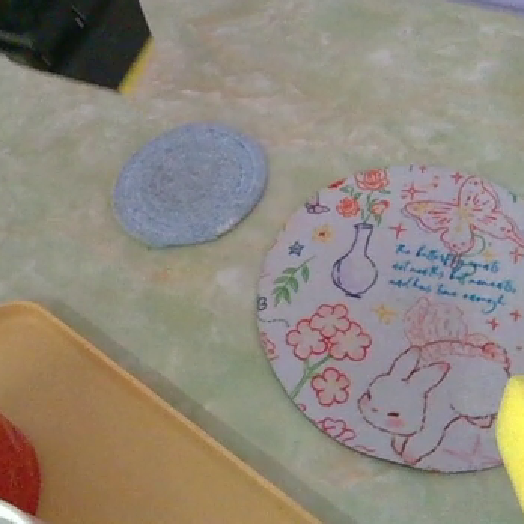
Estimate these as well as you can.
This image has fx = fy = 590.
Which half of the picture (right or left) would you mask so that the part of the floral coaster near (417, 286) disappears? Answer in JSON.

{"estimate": "right"}

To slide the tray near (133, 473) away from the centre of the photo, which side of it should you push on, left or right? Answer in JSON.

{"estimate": "right"}

